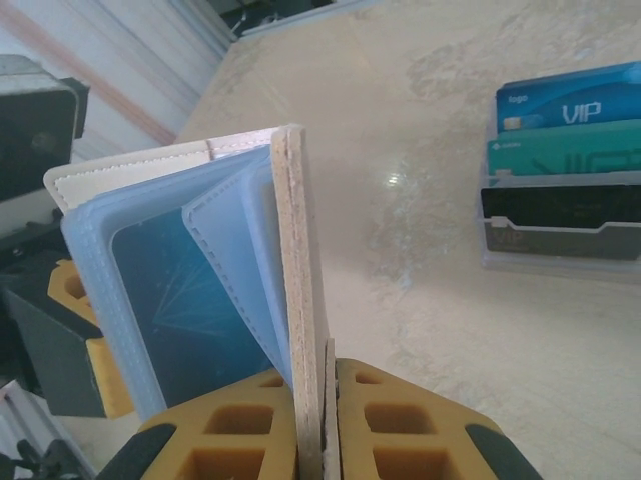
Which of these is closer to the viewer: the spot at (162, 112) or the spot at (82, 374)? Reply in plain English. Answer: Should be the spot at (82, 374).
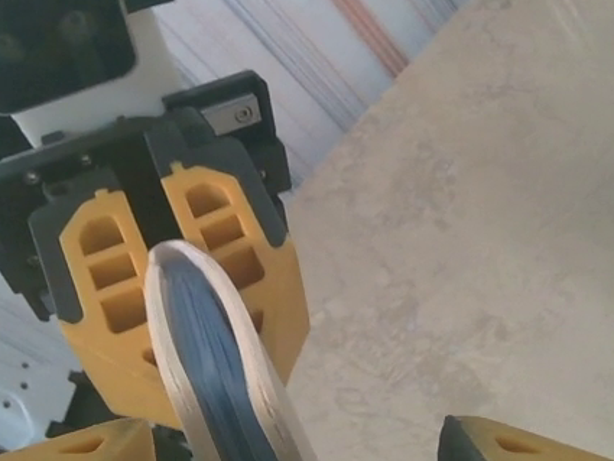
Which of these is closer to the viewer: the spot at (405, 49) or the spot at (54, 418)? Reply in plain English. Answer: Should be the spot at (54, 418).
